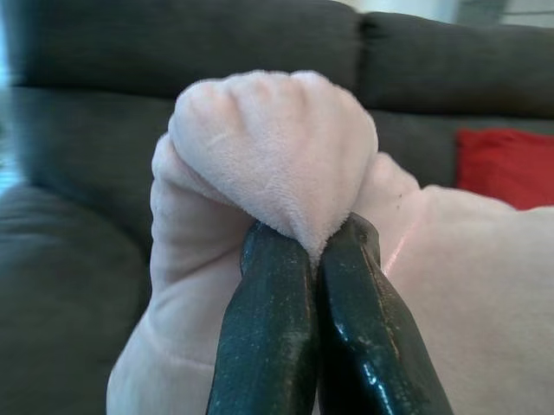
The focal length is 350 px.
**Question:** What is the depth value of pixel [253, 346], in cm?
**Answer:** 5.5 centimetres, roughly.

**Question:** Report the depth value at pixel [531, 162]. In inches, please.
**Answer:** The depth is 32.9 inches.

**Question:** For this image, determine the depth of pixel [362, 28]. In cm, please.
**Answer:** It's 80.6 centimetres away.

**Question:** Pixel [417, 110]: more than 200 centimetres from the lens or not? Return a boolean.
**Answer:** false

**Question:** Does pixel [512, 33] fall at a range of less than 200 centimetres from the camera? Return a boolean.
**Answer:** true

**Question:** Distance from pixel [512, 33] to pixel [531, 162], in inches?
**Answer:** My estimate is 12.5 inches.

